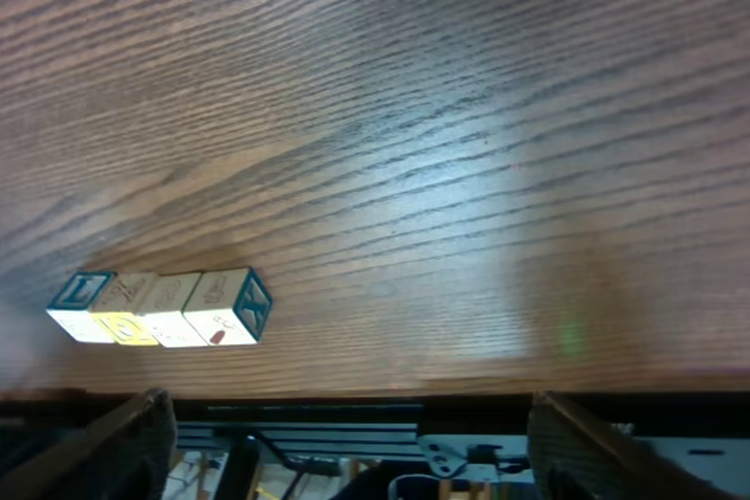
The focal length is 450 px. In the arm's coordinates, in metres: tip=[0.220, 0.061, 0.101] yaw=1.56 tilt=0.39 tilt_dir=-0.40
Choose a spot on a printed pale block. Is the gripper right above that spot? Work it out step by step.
Printed pale block: pixel (160, 313)
Going straight down, the gripper lands at: (395, 135)
Error right in the image: about -0.115 m
Error up in the image: about -0.099 m
Image right, in the arm's axes = (cos(yaw), sin(yaw)) = (cos(1.56), sin(1.56)) = (0.011, 1.000)
Image up, in the arm's axes = (-sin(yaw), cos(yaw)) = (-1.000, 0.011)
Move = error right * image right + error up * image up = -0.115 * (0.011, 1.000) + (-0.099) * (-1.000, 0.011) = (0.098, -0.116) m
Target = tip + move = (0.220, 0.061) + (0.098, -0.116) = (0.318, -0.055) m
Length of the move = sqrt(0.098^2 + (-0.116)^2) = 0.152 m
Lined up (within 0.02 m)? 0.152 >= 0.02, so no
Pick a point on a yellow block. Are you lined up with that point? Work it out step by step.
Yellow block: pixel (122, 325)
Going straight down, the gripper lands at: (395, 135)
Error right in the image: about -0.143 m
Error up in the image: about -0.118 m
Image right, in the arm's axes = (cos(yaw), sin(yaw)) = (cos(1.56), sin(1.56)) = (0.011, 1.000)
Image up, in the arm's axes = (-sin(yaw), cos(yaw)) = (-1.000, 0.011)
Move = error right * image right + error up * image up = -0.143 * (0.011, 1.000) + (-0.118) * (-1.000, 0.011) = (0.116, -0.144) m
Target = tip + move = (0.220, 0.061) + (0.116, -0.144) = (0.336, -0.083) m
Length of the move = sqrt(0.116^2 + (-0.144)^2) = 0.185 m
Lined up (within 0.02 m)? 0.185 >= 0.02, so no
